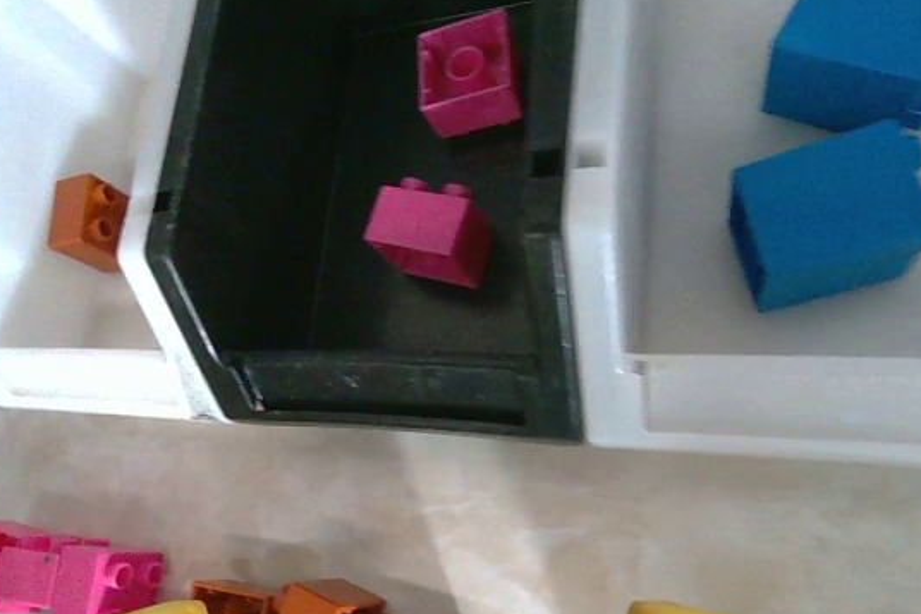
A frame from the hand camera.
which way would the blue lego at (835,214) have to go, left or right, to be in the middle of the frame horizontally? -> left
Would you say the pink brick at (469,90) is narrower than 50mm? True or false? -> True.
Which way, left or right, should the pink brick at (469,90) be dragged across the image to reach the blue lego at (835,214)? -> right
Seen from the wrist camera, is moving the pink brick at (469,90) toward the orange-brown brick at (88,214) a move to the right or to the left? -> left
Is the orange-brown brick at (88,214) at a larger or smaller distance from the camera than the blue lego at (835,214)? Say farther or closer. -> farther
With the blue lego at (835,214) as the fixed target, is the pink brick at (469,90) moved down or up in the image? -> down
